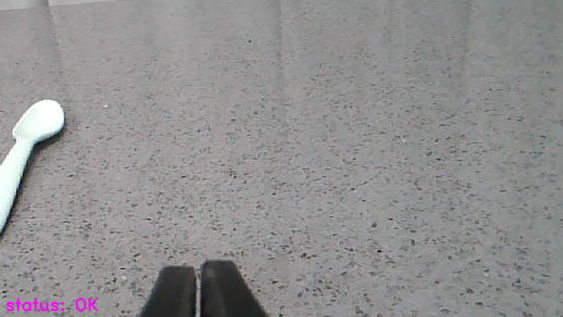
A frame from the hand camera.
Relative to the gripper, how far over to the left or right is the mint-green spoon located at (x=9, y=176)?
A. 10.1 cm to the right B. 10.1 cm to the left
B
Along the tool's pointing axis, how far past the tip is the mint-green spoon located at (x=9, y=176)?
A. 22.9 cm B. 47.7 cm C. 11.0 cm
A
